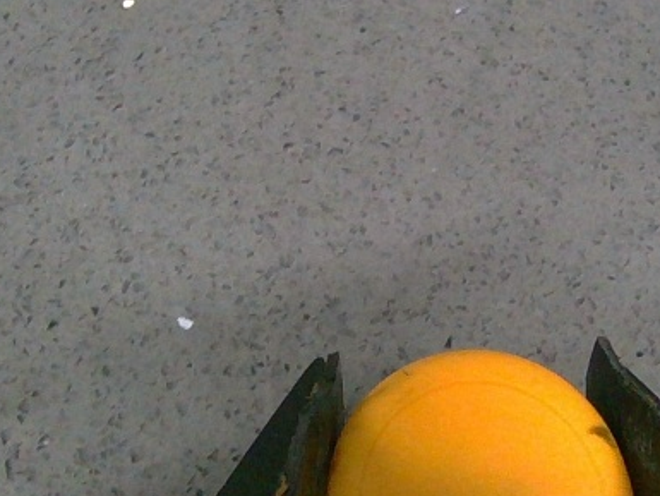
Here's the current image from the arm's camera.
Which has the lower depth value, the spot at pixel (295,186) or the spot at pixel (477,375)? The spot at pixel (477,375).
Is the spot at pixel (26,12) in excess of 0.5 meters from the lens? No.
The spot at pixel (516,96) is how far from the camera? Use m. 0.224 meters.
